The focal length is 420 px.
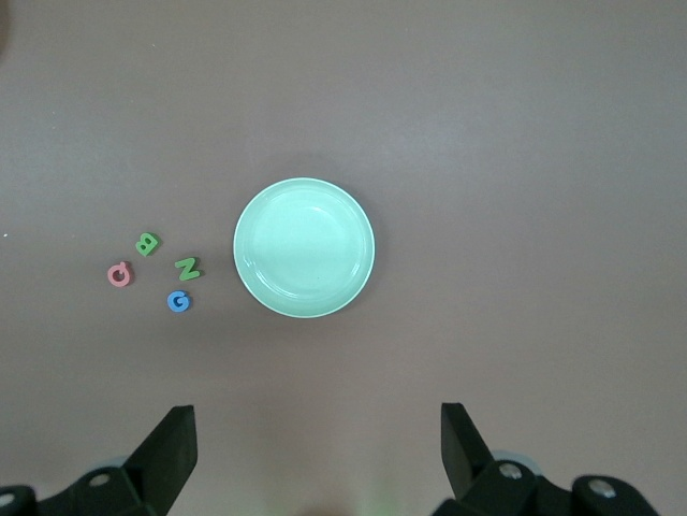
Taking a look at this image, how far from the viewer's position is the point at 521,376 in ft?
2.09

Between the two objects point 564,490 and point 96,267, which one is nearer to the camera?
point 564,490

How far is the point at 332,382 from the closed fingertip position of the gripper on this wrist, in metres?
0.49

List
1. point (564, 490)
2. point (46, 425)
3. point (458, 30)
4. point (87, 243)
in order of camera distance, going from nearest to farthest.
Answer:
1. point (564, 490)
2. point (458, 30)
3. point (87, 243)
4. point (46, 425)

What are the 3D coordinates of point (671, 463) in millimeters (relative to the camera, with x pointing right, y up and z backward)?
(520, -326, -659)

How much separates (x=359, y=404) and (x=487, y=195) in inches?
14.59

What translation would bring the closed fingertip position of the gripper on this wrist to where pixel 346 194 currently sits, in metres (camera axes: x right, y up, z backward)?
(0.011, 0.150, -0.407)

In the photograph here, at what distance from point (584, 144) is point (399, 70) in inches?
11.05

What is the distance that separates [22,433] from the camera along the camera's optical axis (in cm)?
65.7

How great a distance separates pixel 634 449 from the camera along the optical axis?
25.82 inches

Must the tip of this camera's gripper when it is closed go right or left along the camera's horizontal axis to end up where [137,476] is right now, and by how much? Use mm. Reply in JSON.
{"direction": "left", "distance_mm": 46}

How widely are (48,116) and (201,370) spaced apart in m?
0.42

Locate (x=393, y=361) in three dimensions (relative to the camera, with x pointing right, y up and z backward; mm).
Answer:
(73, -156, -634)

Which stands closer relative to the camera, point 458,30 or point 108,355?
point 458,30

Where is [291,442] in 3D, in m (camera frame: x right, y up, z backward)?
(-0.086, -0.289, -0.657)

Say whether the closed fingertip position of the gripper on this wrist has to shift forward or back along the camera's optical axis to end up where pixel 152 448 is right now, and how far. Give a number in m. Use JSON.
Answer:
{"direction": "back", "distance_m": 0.045}

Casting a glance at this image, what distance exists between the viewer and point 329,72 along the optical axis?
569mm

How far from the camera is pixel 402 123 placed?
579mm

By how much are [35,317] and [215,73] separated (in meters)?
0.46

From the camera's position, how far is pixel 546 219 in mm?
599

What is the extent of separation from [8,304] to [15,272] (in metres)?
0.05

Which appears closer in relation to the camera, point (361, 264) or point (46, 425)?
point (361, 264)

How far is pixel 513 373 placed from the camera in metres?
0.64

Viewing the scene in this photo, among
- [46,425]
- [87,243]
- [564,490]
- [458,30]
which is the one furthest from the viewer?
[46,425]

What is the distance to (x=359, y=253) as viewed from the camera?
0.60 m

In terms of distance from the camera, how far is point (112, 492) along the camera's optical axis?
99mm

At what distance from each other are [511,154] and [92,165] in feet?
1.96
